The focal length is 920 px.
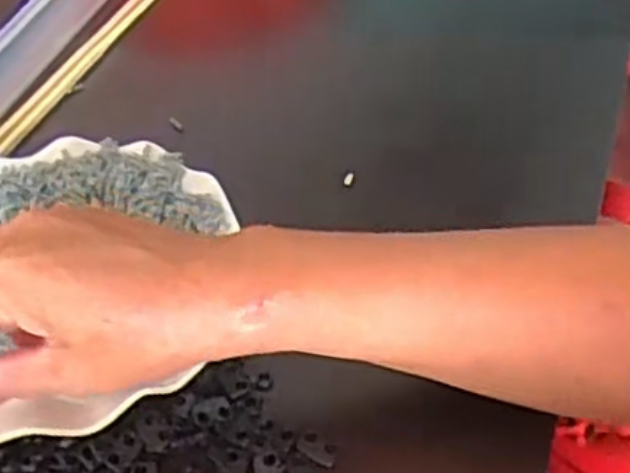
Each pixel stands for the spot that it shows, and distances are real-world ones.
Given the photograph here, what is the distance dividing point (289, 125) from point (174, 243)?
235mm

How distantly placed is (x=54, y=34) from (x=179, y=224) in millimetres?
253

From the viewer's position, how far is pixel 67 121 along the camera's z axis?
58.9cm

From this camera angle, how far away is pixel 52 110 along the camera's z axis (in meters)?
0.593

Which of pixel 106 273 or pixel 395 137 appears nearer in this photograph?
pixel 106 273

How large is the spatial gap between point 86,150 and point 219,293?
7.95 inches

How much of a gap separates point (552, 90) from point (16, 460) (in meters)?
0.371

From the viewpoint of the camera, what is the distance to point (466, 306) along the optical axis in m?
0.356

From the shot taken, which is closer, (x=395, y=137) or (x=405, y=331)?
(x=405, y=331)

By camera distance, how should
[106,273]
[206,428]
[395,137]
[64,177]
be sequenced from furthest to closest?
1. [395,137]
2. [64,177]
3. [206,428]
4. [106,273]

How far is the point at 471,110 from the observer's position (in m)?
0.566

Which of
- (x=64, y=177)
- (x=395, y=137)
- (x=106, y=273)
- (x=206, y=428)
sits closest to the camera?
(x=106, y=273)

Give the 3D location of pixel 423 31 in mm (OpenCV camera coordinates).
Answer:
(74, -140, 624)

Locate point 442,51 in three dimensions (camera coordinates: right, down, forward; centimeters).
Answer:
(8.2, -12.0, 59.4)

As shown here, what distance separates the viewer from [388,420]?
0.411 metres

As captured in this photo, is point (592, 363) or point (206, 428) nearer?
point (592, 363)

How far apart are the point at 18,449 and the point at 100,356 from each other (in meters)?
0.087

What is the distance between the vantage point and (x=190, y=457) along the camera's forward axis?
0.398 metres

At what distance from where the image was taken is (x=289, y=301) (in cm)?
34.7

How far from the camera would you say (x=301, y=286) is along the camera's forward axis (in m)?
0.350

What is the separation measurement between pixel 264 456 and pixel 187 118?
26.3 centimetres

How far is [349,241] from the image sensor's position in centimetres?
37.3

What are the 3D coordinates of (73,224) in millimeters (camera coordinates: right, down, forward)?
(-94, -5, 354)
